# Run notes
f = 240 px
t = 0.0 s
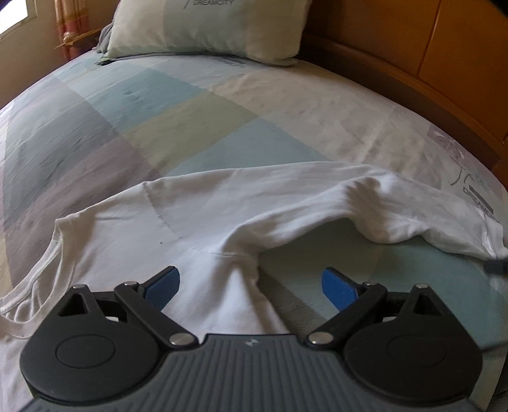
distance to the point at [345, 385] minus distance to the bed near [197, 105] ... -31 cm
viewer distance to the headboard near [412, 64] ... 36 cm
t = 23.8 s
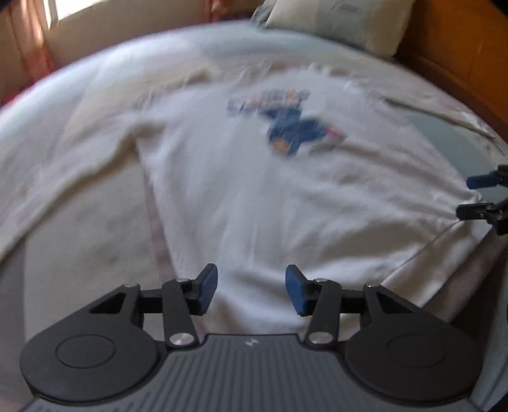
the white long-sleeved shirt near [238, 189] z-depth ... 23 cm
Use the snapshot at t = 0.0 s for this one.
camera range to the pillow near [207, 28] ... 43 cm
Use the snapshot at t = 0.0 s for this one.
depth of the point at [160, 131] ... 32 cm
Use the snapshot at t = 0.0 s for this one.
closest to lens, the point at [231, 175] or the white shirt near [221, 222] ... the white shirt near [221, 222]
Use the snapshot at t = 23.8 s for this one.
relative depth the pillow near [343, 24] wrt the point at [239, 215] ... 42 cm
